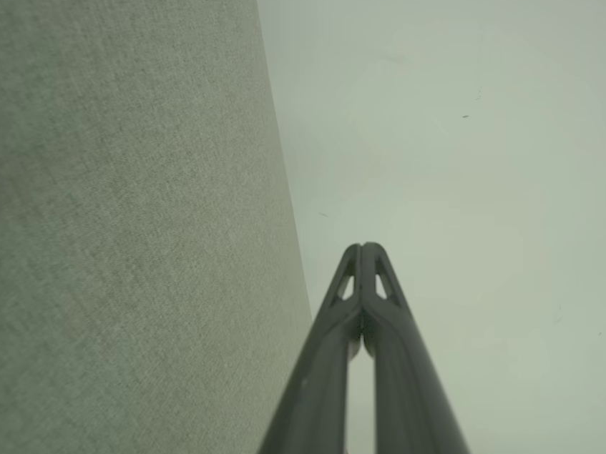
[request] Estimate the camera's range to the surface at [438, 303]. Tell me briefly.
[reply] About 0.606 m from the camera.
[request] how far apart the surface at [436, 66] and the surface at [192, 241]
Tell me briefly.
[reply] Somewhere around 0.426 m.
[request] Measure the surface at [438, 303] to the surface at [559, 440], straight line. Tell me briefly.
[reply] Roughly 0.452 m in a straight line.
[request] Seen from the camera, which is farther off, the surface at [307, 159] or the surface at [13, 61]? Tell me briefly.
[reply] That's the surface at [307, 159].
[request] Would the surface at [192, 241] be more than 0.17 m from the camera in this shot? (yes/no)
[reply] yes
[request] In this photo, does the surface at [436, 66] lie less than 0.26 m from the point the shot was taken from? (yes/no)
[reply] no
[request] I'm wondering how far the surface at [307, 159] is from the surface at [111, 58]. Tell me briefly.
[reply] 0.408 m or so.
